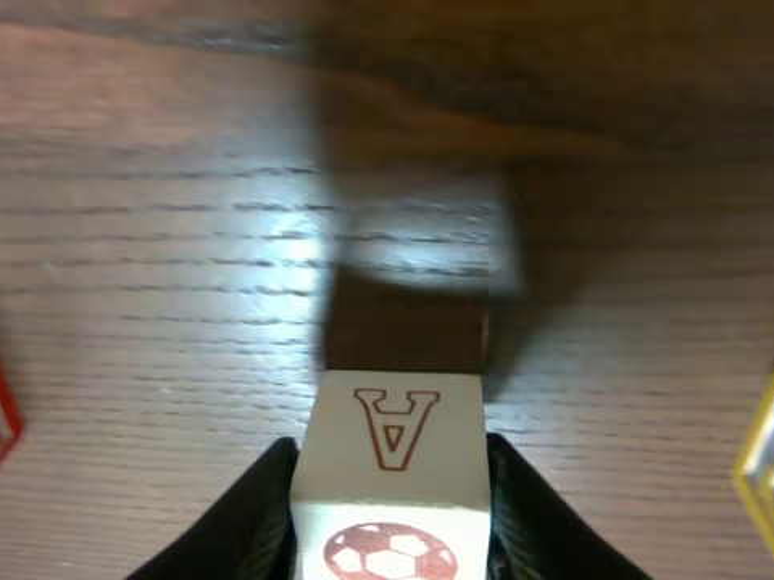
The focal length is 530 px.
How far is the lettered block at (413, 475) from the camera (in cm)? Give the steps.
Physical size ~ 3.0 cm
Edge pixels: (294, 475), (487, 475)
Size in pixels = 487 - 294 = 193 px
Depth = focal length * physical size / size in pixels = 530 * 3.0 / 193 = 8.2 cm
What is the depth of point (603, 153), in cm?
7.6
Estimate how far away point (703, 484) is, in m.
0.109
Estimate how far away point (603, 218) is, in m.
0.081
